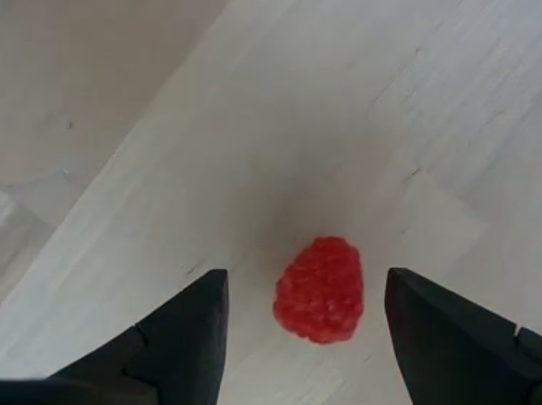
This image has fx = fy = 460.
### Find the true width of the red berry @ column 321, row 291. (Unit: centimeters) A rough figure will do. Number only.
2

